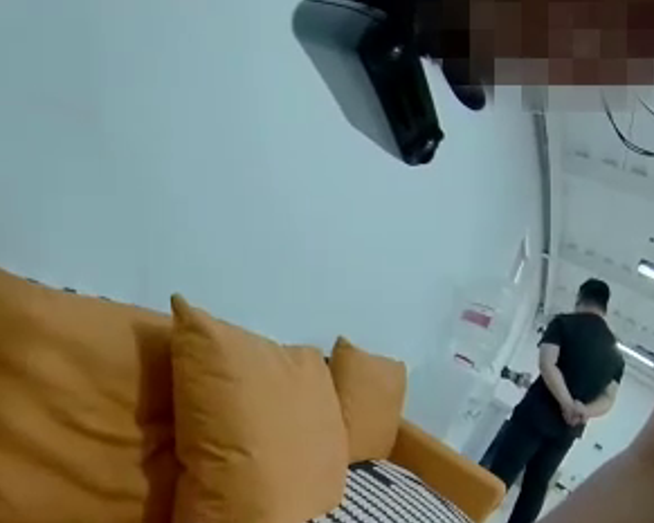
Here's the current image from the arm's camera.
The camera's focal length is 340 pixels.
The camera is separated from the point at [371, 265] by 128.0 centimetres.
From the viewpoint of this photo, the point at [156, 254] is 63.3 centimetres away.
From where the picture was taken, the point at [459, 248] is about 193.1 centimetres away.
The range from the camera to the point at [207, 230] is 72.8 centimetres.
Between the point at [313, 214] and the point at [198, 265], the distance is 38.7 centimetres.
